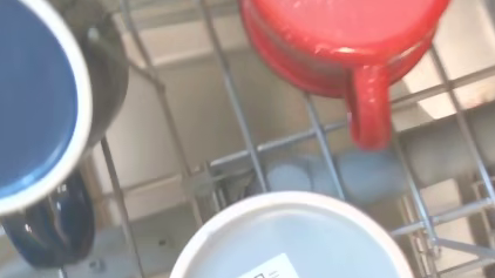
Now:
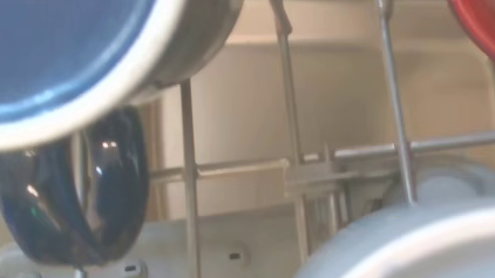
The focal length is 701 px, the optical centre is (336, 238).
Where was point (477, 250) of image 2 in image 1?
[247, 218]
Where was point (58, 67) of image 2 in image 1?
[32, 162]
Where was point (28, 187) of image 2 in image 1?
[25, 225]
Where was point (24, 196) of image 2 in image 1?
[23, 231]
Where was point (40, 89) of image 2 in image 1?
[23, 175]
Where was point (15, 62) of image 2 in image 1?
[9, 164]
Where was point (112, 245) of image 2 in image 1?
[78, 250]
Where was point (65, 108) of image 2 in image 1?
[39, 183]
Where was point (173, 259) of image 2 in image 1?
[119, 253]
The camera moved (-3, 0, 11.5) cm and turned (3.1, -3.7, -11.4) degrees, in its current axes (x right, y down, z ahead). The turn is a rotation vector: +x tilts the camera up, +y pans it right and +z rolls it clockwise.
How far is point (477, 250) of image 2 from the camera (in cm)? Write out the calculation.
Same point in image 1: (247, 218)
Lens distortion: small
Without the rotation = (247, 218) rotated by (-3.1, 3.7, 11.4) degrees = (294, 243)
Shift in x = 294 − 477 = -183 px
Pixels from centre = 294 − 336 = -42 px
Depth = (focal length × move right − pixels from centre × move ahead) ÷ shift = (701 × (-3) − (-42) × 11.5) ÷ (-183) = (-2103 − (-483)) ÷ (-183) = -1620 ÷ (-183) = 8.9 cm
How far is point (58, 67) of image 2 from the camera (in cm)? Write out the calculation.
Same point in image 1: (32, 162)
Lens distortion: small
Without the rotation = (32, 162) rotated by (-3.1, 3.7, 11.4) degrees = (102, 149)
Shift in y = 149 − 67 = 82 px
Pixels from centre = 149 − 238 = -89 px
Depth = (focal length × move down − pixels from centre × move ahead) ÷ shift = (701 × 0 − (-89) × 11.5) ÷ 82 = (0 − (-1023.5)) ÷ 82 = 1023.5 ÷ 82 = 12.5 cm
